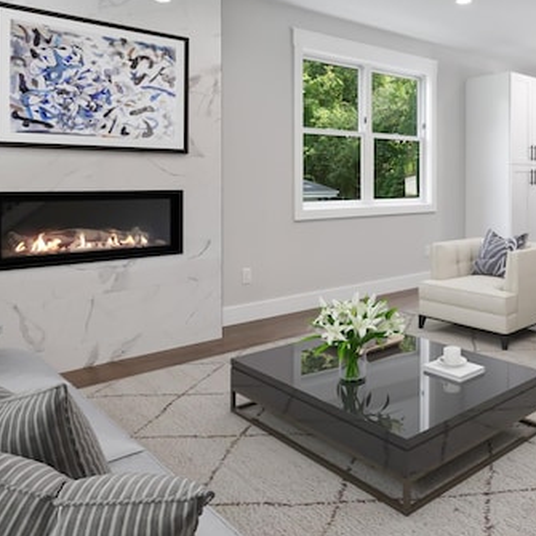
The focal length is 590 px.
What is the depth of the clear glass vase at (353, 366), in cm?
253.6
